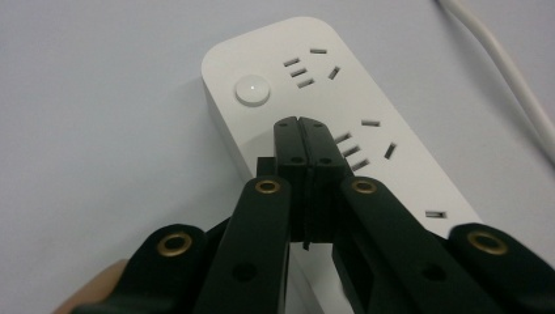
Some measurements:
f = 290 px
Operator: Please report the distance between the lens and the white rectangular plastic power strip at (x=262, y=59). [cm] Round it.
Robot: I'd estimate 13 cm.
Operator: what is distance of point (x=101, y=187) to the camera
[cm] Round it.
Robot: I'd say 13 cm.
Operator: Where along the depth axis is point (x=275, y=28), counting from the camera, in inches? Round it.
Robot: 5 in.
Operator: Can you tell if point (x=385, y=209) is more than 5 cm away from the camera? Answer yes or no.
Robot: yes
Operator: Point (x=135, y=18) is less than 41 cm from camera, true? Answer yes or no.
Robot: yes
